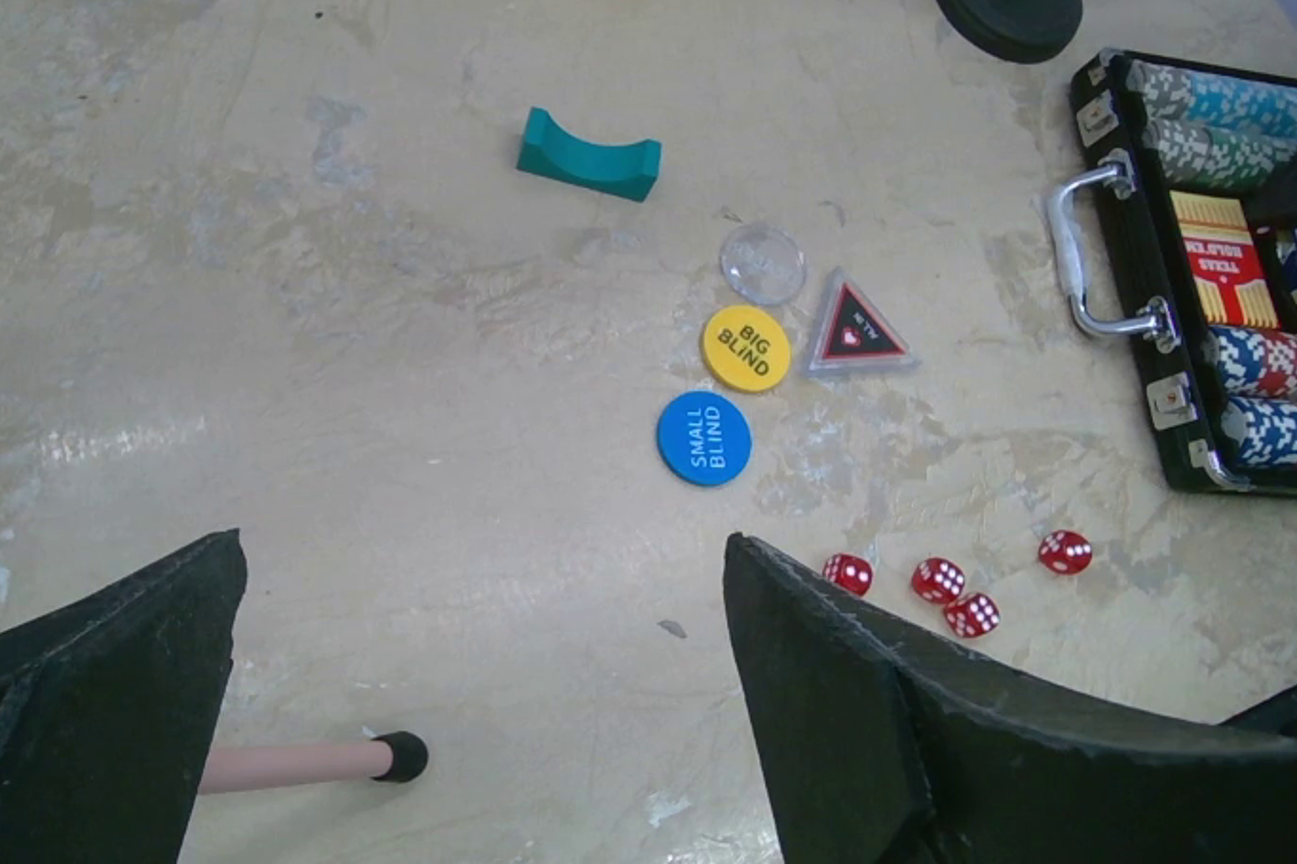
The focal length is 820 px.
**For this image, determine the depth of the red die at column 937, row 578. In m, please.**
Estimated at 0.406 metres.

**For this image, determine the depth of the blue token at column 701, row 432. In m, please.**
Estimated at 0.418 metres.

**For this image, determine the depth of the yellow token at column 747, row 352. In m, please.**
Estimated at 0.439 metres.

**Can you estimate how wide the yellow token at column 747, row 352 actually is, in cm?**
I'd estimate 4.9 centimetres.

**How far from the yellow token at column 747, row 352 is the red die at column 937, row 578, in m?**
Around 0.148 metres, point to point.

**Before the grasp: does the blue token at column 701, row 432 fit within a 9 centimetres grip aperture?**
Yes

